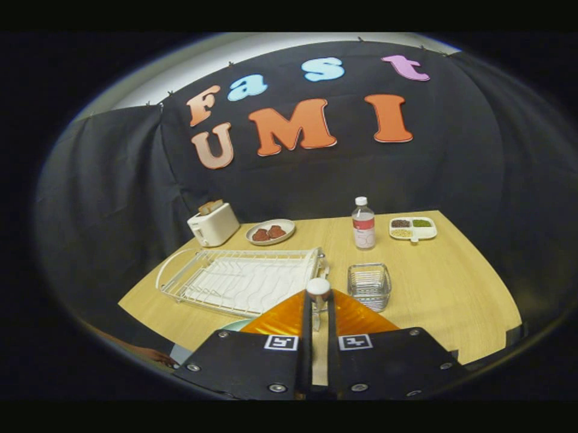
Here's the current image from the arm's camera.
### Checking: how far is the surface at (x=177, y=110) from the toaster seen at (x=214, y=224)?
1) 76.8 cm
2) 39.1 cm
1

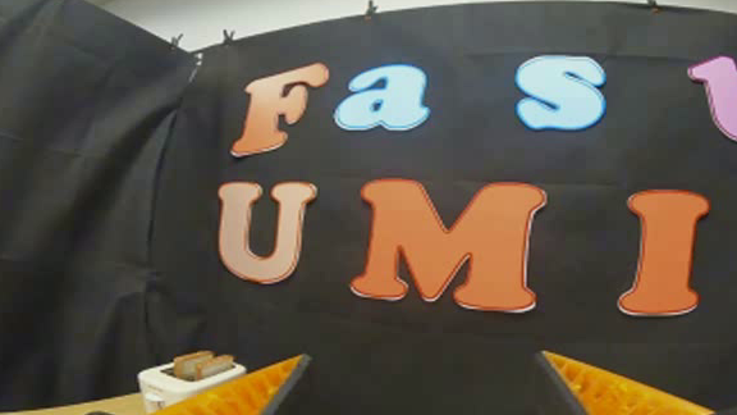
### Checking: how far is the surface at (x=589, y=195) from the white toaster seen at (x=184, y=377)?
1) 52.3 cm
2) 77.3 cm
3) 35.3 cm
2

